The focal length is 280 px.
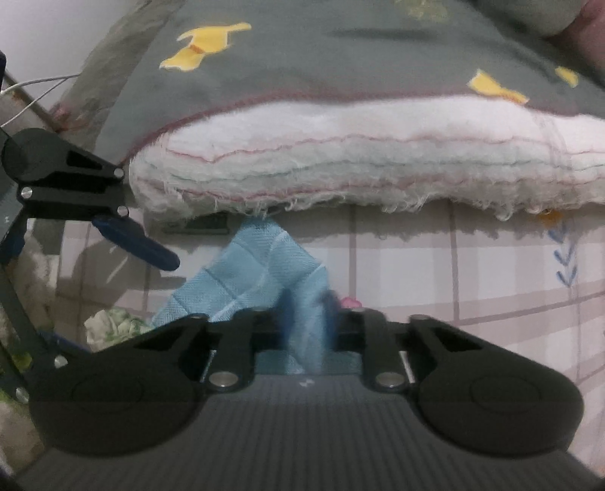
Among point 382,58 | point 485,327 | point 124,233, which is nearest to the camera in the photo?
point 124,233

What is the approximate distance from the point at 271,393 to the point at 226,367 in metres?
0.014

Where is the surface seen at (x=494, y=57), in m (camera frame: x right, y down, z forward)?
(0.213, -0.199, 0.223)

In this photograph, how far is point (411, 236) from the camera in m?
0.204

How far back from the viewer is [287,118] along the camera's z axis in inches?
6.66

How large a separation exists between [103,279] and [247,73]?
0.217 meters

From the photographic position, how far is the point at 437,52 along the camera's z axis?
21.6cm

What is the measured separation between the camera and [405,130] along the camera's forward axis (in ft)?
0.548

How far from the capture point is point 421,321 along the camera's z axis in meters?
0.082

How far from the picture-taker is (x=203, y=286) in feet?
0.528

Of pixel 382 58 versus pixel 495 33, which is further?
pixel 495 33

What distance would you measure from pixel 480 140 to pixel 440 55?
4.65 inches

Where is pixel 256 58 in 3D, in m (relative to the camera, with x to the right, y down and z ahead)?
(-0.042, -0.142, 0.197)

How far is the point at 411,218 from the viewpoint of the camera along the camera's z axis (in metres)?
0.207

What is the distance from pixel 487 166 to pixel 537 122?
0.347 feet

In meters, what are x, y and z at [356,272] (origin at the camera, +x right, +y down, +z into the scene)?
(0.035, 0.028, 0.200)

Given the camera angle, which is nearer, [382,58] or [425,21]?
[382,58]

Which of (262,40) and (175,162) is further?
(262,40)

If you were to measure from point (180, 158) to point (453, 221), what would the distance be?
0.682 feet

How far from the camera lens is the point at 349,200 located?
176 millimetres

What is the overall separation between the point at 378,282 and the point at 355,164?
8.7 cm

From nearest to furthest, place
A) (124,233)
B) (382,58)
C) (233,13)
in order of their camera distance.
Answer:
(124,233)
(382,58)
(233,13)

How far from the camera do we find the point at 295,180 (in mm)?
166
